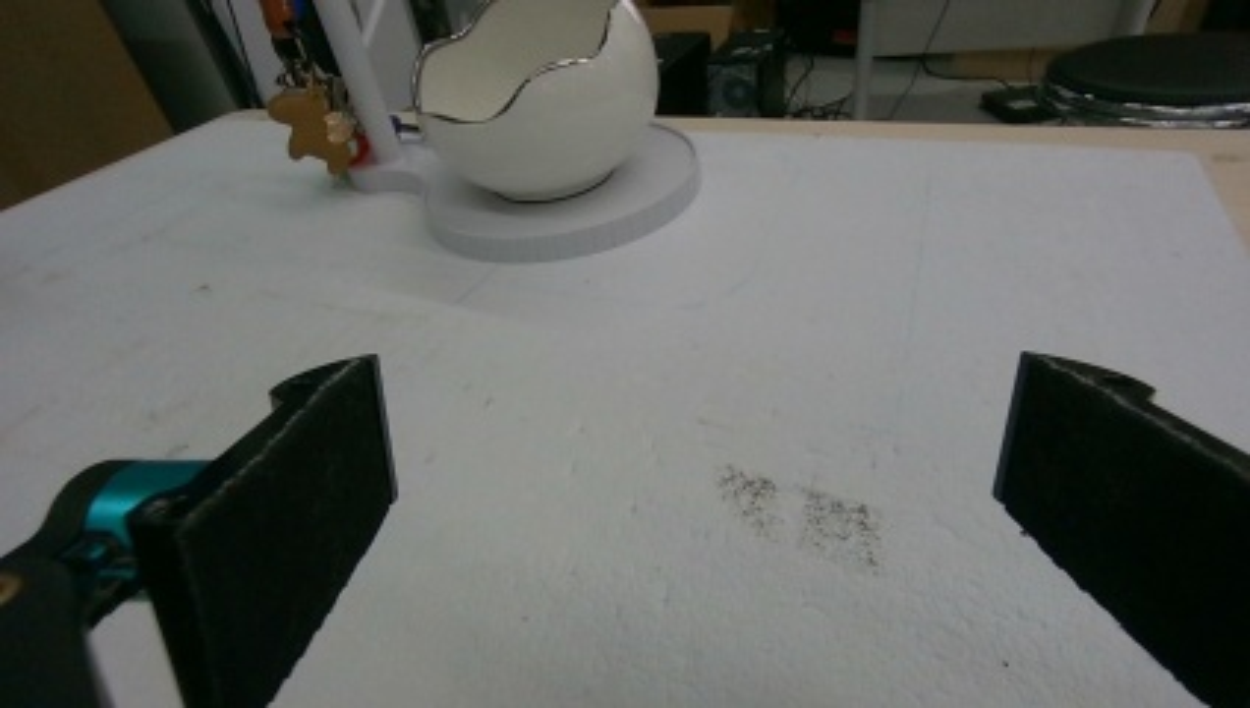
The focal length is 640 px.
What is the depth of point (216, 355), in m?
0.305
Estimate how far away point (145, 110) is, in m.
1.613
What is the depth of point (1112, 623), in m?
0.159
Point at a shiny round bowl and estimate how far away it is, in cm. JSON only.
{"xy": [535, 89], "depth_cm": 29.3}
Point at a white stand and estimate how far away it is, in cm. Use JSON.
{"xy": [496, 228], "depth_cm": 34.1}
